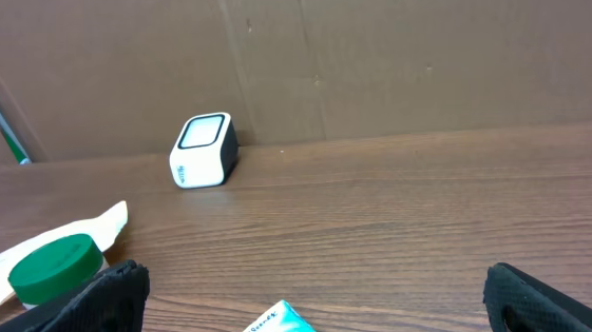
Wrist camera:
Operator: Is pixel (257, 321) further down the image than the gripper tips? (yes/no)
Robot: yes
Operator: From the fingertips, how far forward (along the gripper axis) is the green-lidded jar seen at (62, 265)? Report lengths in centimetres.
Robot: 15.6 cm
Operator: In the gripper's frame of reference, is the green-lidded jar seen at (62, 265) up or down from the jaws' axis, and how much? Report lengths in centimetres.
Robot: 14.2 cm down
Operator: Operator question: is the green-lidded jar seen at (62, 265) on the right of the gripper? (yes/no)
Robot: no
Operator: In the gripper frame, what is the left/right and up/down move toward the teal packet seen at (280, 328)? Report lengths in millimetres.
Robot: 34 mm left; 162 mm down
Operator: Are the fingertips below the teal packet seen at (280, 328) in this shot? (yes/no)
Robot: no
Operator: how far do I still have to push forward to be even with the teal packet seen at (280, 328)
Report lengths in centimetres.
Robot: 11.2 cm
